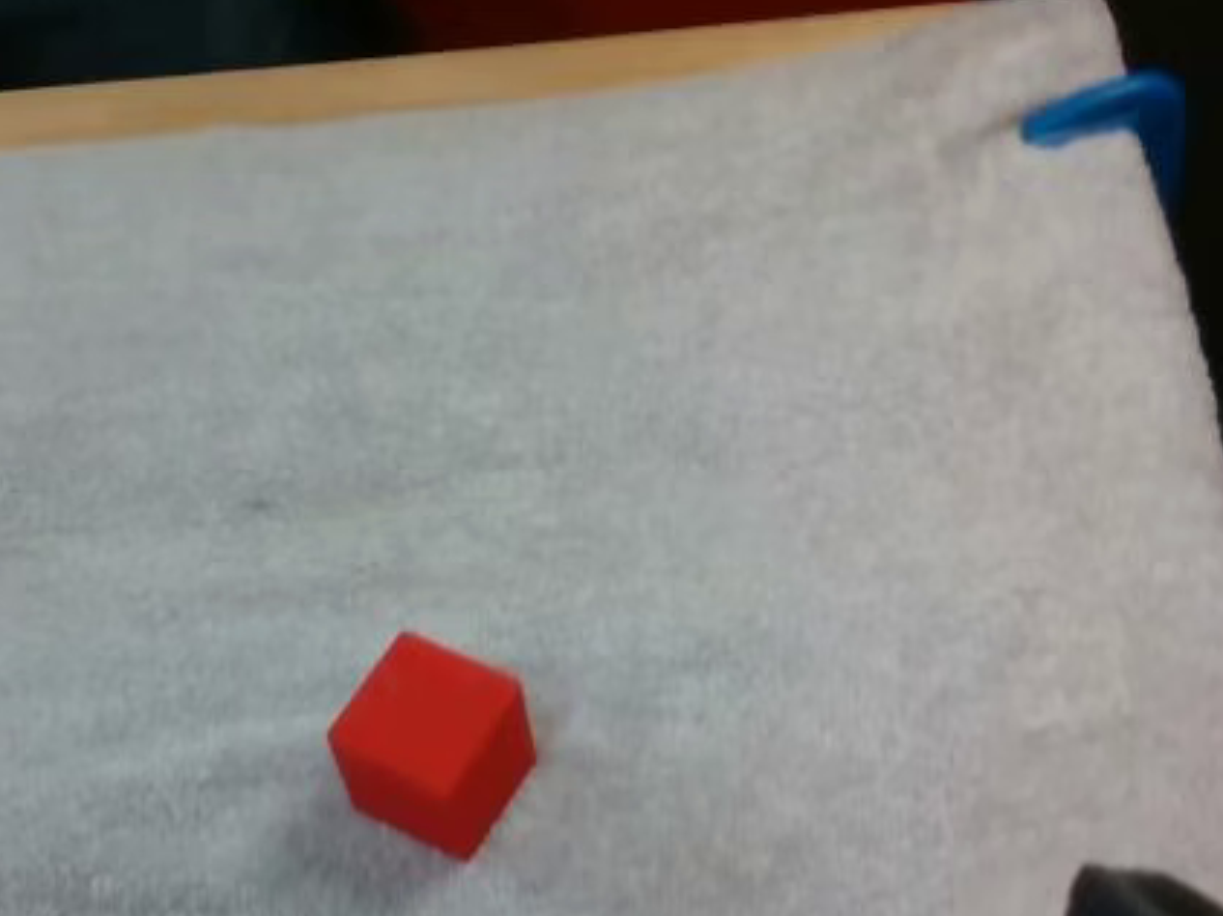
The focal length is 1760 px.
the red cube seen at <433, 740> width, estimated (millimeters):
51
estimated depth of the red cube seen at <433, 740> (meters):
0.463
